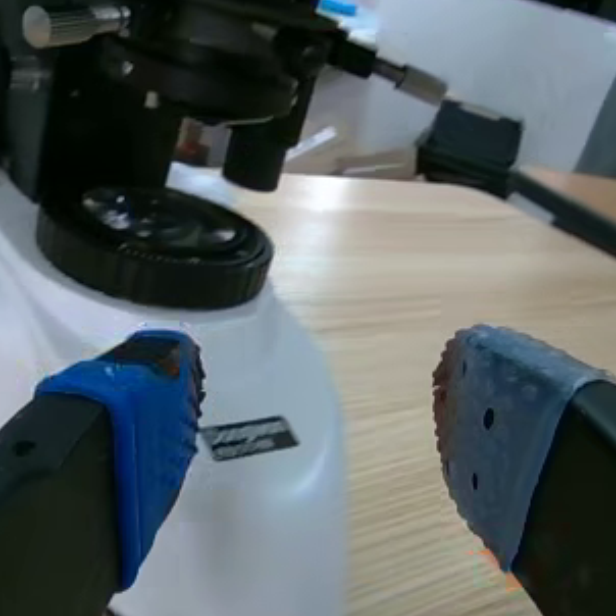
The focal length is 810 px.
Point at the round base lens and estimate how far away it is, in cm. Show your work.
Position in the image: (162, 237)
Edges: (35, 234), (272, 258)
Apparent size = √((272 − 35)² + (258 − 234)²) = 238 px
Real size ≈ 6.1 cm
Depth = focal length × real size / apparent size = 810 × 6.1 / 238 = 20.8 cm
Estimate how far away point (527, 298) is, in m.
0.514
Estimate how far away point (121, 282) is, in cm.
19.3
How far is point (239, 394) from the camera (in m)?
0.198
